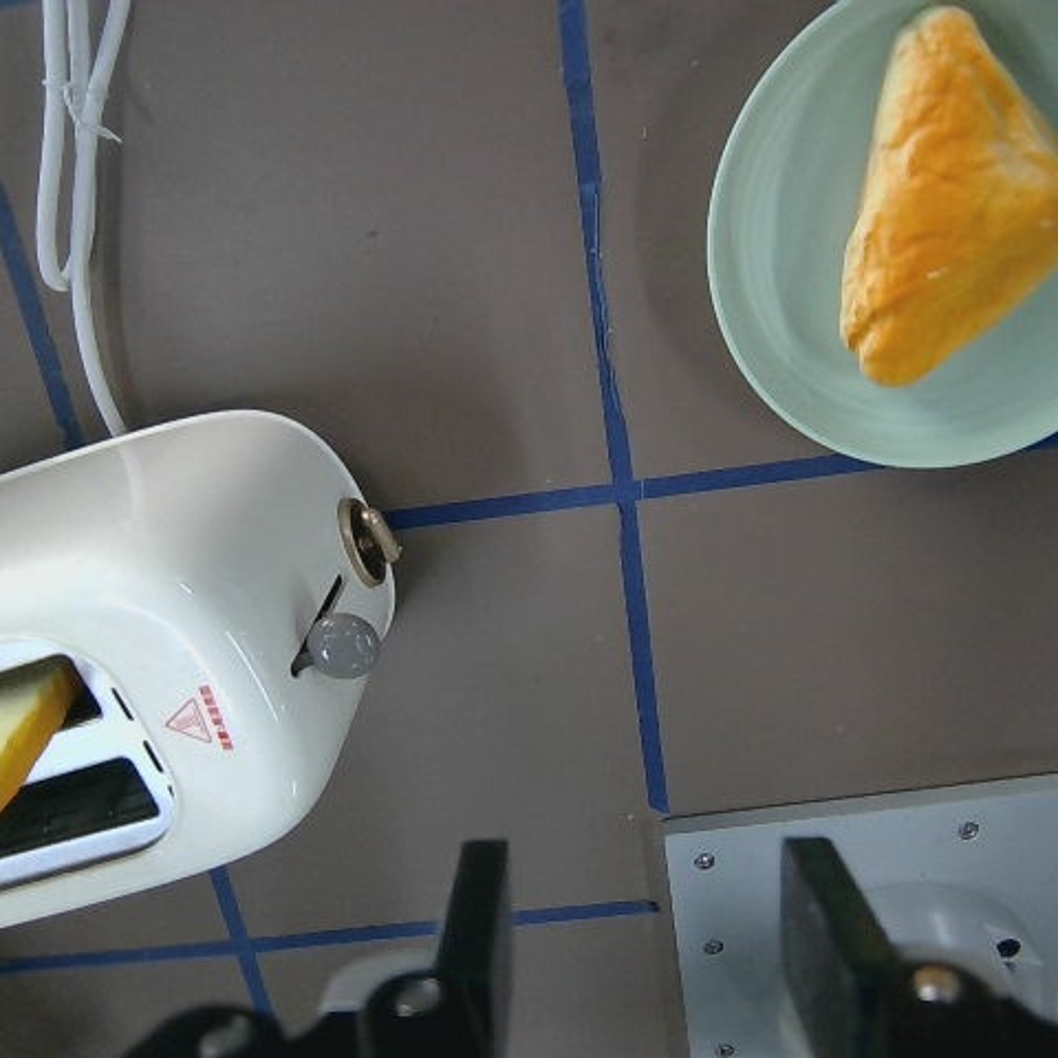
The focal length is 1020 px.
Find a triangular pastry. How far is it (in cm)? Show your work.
Location: (973, 208)
Endpoints: (936, 366), (1002, 64)
Size in the image = sqrt((1002 - 936)^2 + (366 - 64)^2) = 309 px
Physical size ≈ 11.3 cm
Depth = focal length * physical size / size in the image = 1020 * 11.3 / 309 = 37.3 cm
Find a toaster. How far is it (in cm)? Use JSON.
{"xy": [199, 560], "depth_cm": 33.3}
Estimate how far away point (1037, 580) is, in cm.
48.9
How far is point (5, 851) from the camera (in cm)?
35.8
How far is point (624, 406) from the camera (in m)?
0.456
